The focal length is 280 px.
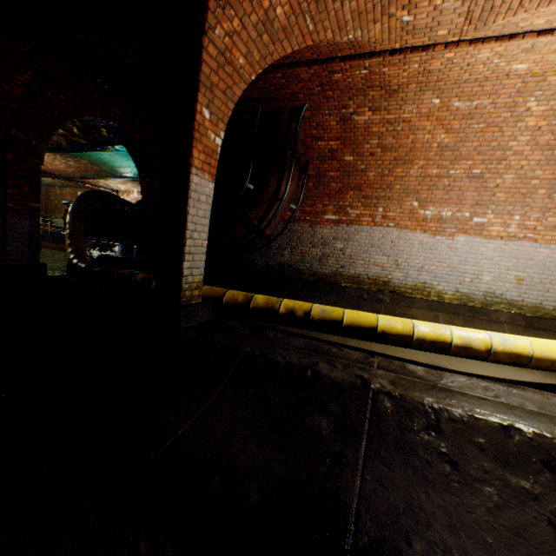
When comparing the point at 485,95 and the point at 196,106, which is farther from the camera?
the point at 485,95

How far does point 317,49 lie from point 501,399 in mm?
5286

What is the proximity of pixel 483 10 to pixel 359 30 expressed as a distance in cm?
151

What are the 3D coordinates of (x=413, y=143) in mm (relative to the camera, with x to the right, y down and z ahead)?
(3003, -2984, 6180)

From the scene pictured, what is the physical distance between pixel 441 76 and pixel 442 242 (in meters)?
3.42

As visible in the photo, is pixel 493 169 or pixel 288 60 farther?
pixel 493 169

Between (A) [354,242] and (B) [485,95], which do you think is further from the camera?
(A) [354,242]

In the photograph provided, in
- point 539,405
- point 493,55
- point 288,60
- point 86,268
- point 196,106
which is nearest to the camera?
point 539,405

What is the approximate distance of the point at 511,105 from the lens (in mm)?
5074

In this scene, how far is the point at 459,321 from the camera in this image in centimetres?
628

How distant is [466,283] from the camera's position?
651 centimetres

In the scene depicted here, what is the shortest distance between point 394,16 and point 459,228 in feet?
14.6

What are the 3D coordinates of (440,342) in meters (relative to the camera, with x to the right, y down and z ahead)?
(2.24, 0.89, 3.82)

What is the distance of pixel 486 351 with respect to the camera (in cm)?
372

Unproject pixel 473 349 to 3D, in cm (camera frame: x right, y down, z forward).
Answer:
(264, 97, 375)

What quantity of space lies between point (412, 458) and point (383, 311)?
5140 mm

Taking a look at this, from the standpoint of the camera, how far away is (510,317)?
6.16 meters

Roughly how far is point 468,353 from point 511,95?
4.68 m

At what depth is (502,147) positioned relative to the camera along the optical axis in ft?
18.5

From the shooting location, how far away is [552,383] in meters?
4.24

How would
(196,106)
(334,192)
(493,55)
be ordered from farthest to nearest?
(334,192), (493,55), (196,106)

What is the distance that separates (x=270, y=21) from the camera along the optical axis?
319 cm

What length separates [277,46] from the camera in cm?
351
